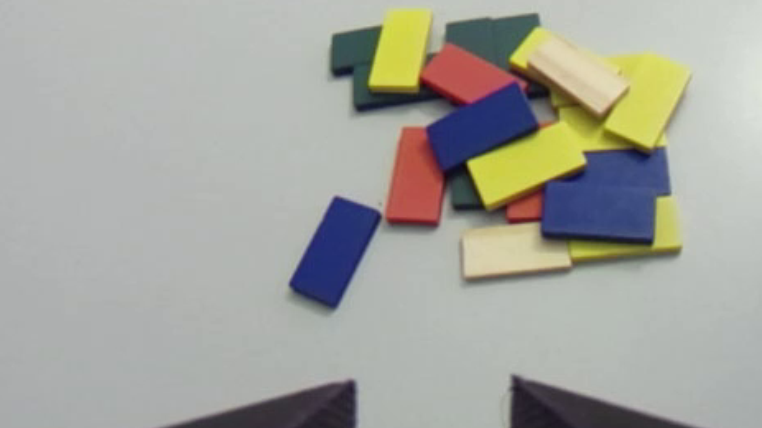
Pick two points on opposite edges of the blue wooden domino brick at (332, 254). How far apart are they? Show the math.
Real size ≈ 4.1 cm
Edge pixels: (311, 297), (358, 205)
Size in pixels = √((358 − 311)² + (297 − 205)²) = 103 px
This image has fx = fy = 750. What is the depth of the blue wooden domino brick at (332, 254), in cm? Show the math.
Distance = focal length × real size ÷ size in pixels = 750 × 4.1 ÷ 103 = 29.9 cm
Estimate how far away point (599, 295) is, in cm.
26.8
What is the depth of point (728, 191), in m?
0.274
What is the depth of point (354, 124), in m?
0.324
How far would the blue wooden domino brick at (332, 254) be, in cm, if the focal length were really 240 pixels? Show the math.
Distance = focal length × real size ÷ size in pixels = 240 × 4.1 ÷ 103 = 9.6 cm
